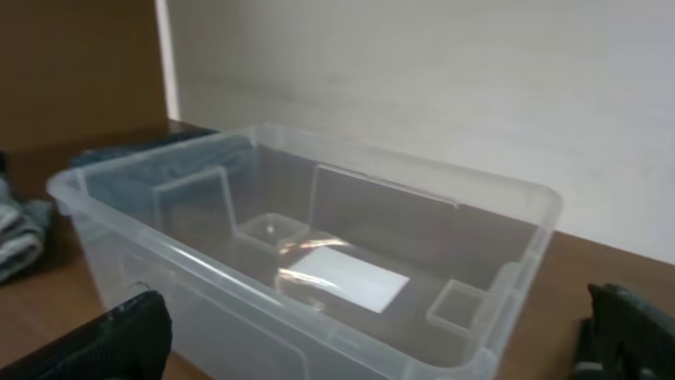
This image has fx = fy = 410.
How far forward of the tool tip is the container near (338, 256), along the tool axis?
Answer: Approximately 33.4 cm
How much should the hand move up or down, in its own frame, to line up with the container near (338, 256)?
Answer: Down: 24.0 cm
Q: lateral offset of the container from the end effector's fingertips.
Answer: Left: 3.4 cm
